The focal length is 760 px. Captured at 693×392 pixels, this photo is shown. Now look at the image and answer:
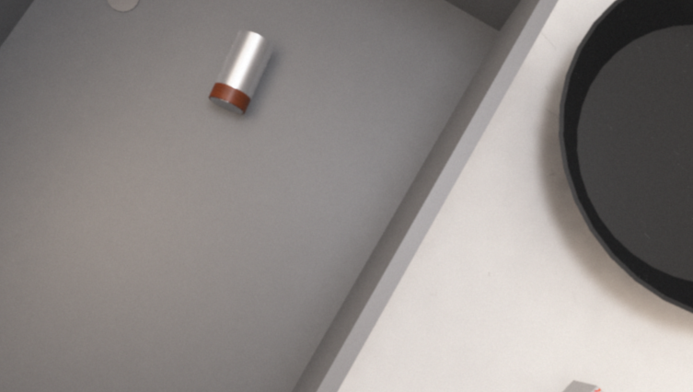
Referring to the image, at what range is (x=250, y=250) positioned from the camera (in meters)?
0.500

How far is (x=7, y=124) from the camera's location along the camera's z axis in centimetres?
50.4

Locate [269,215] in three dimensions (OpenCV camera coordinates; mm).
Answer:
(-51, 13, 505)

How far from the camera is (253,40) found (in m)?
0.496

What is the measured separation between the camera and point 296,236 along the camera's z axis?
1.652ft

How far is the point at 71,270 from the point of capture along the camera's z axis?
1.614 ft

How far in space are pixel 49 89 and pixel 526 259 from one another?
34.2 cm

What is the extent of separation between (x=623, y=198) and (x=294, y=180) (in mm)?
226

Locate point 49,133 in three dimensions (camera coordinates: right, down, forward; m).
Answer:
(-0.198, -0.041, 0.505)

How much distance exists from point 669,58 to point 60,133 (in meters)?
0.427

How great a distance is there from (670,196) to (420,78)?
191mm

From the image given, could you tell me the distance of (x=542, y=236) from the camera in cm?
51.6

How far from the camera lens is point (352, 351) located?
0.281 meters

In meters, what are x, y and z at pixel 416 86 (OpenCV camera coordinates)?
(0.049, -0.076, 0.525)

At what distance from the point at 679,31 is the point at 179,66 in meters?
0.356

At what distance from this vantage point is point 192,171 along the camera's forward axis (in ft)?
1.662

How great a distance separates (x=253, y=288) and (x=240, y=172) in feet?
0.255

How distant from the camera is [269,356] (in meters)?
0.490
